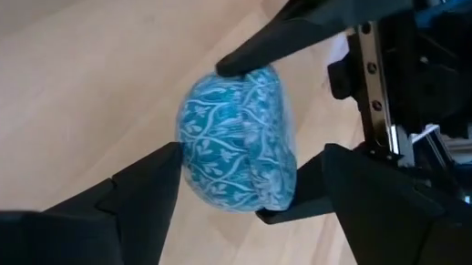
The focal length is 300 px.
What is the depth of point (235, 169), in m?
0.105
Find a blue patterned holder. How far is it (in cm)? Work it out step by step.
Location: (234, 127)
Endpoints: (228, 78), (243, 211)
Apparent size = sqrt((243 - 228)^2 + (211 - 78)^2) = 134 px
Real size: about 5.0 cm
Distance from the camera = focal length * real size / apparent size = 300 * 5.0 / 134 = 11.2 cm
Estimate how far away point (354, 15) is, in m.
0.110
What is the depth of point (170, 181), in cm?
9.1
